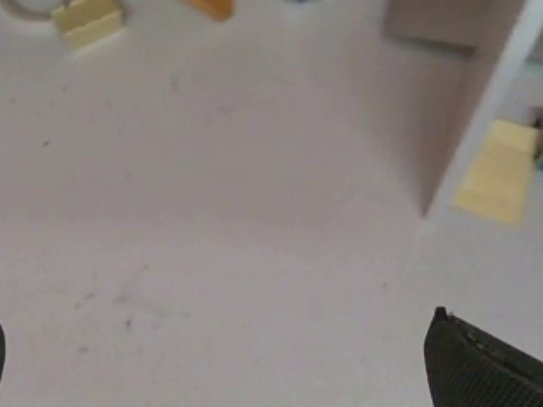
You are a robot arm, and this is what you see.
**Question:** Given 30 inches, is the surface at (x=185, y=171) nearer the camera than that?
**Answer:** yes

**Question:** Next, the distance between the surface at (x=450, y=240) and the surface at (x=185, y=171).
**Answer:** about 7.7 inches

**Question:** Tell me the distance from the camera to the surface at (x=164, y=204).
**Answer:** about 19.4 inches

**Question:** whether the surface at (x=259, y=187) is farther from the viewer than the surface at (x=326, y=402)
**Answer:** yes

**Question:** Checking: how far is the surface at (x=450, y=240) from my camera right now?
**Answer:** about 18.9 inches

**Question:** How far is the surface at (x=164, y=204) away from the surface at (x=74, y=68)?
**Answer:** about 5.8 inches

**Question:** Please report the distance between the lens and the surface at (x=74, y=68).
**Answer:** about 21.5 inches

